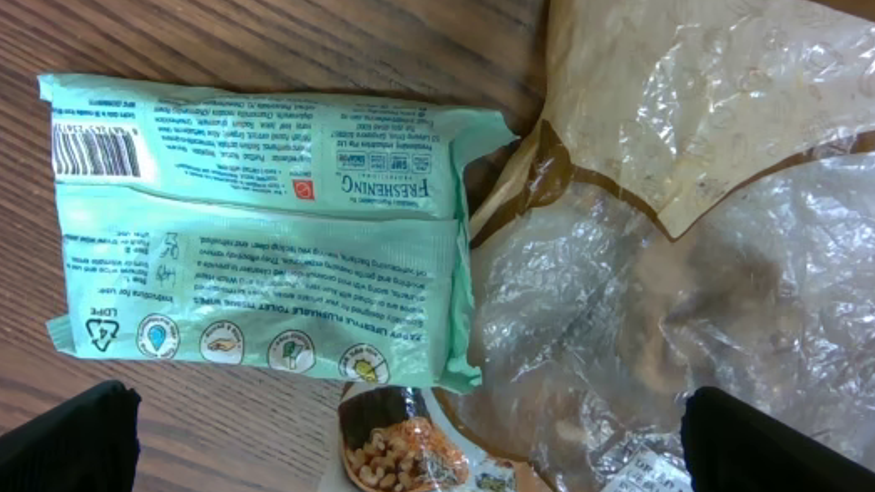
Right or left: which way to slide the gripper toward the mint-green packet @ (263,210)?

The answer is left.

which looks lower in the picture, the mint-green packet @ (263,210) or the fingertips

The fingertips are lower in the picture.

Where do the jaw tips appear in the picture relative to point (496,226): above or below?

In the picture, the jaw tips are below point (496,226).

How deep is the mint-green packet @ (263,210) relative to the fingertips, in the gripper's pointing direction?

About 1.9 in, forward only.

